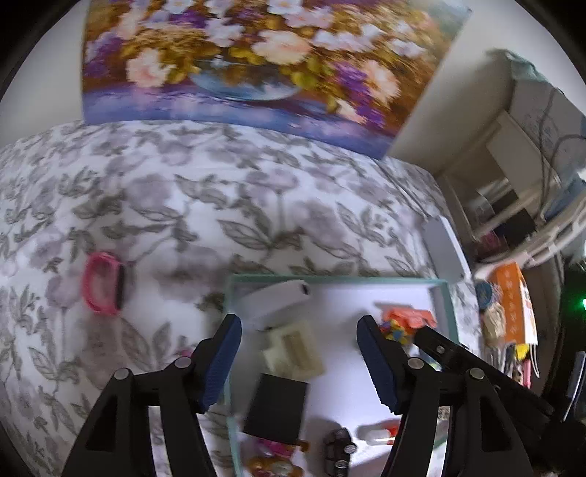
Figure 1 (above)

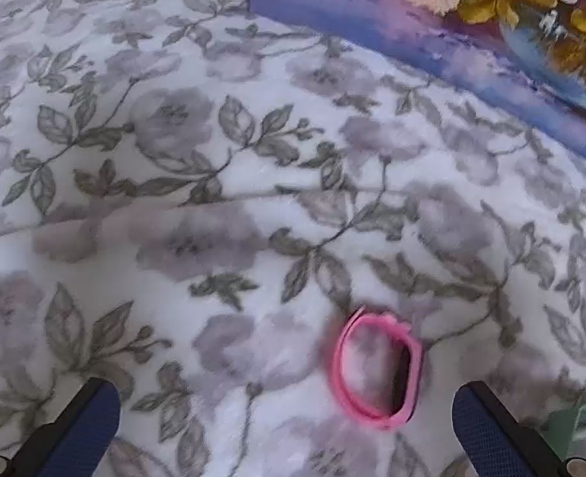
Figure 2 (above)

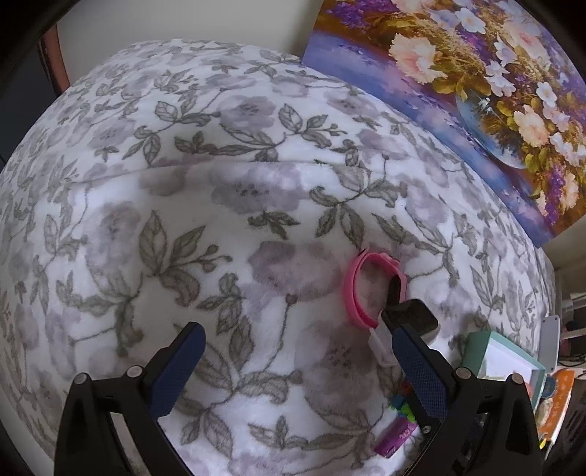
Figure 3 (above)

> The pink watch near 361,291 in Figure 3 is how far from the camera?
Around 170 millimeters.
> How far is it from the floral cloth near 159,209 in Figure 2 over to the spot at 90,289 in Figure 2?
About 64 millimeters.
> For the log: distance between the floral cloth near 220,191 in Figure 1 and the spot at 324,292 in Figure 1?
approx 166 millimeters
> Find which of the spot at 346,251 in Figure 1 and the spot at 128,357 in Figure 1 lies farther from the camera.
It would be the spot at 346,251 in Figure 1.
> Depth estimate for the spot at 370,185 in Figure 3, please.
Its depth is about 190 millimeters.
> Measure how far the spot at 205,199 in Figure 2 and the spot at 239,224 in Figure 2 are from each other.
Somewhere around 32 millimeters.
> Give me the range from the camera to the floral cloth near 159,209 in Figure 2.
233 millimeters.
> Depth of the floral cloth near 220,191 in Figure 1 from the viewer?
Its depth is about 246 millimeters.
